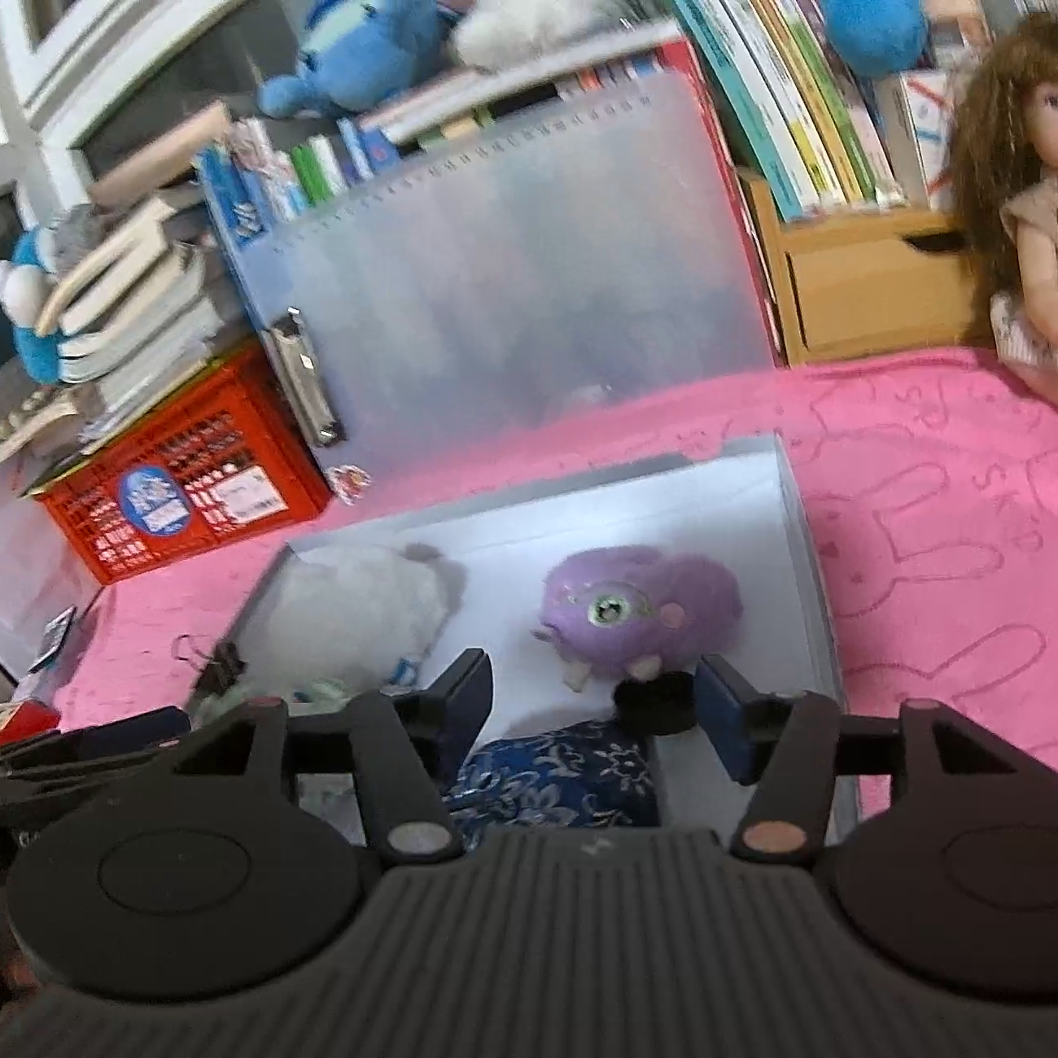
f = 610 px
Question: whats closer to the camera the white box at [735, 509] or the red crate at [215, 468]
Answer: the white box

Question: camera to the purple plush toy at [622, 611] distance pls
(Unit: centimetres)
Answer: 21.6 cm

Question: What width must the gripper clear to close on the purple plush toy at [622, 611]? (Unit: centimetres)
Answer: 7.6 cm

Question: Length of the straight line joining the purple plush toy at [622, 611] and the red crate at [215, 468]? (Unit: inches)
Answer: 15.7 in

